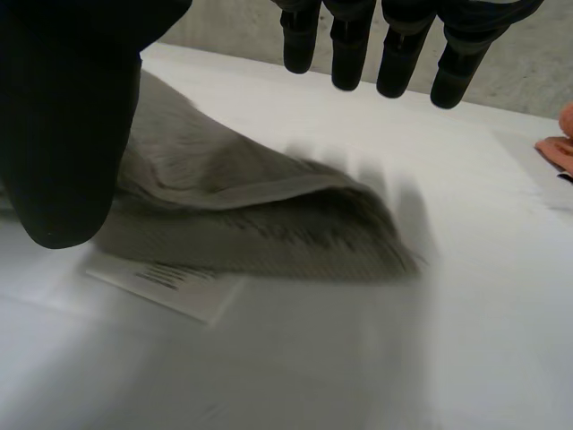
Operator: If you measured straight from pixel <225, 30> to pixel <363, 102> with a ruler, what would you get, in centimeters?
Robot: ~29.8cm
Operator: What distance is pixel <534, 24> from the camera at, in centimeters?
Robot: ~48.7cm
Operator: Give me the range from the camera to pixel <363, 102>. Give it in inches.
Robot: ~15.8in
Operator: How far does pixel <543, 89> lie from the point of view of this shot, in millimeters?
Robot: ~523mm
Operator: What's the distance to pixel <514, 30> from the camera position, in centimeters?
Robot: ~49.5cm
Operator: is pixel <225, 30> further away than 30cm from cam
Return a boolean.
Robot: true
